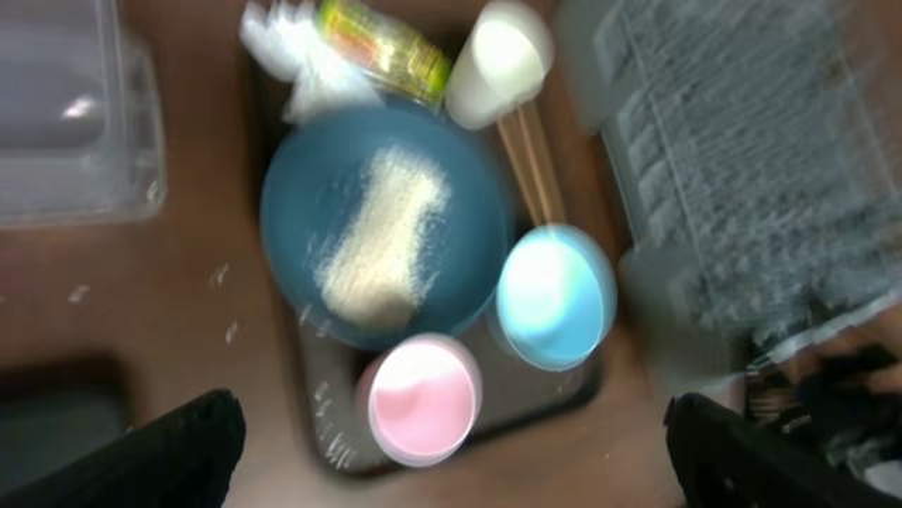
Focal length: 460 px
The sideways direction that takes the gripper away from the dark blue plate seen at (320, 161) is right.
Considering only the image's vertical axis, the way the dark blue plate seen at (320, 161) lies from the black tray seen at (527, 394) is up.
Horizontal move in the image needed to bring the dark blue plate seen at (320, 161) to the black tray seen at (527, 394): right.
The gripper backs away from the pink cup by moving to the right.
Horizontal direction the light blue bowl seen at (555, 298) must be moved in the image to align with the gripper: left.
Considering only the image's vertical axis, the way the pink cup lies from the light blue bowl seen at (555, 298) is down.
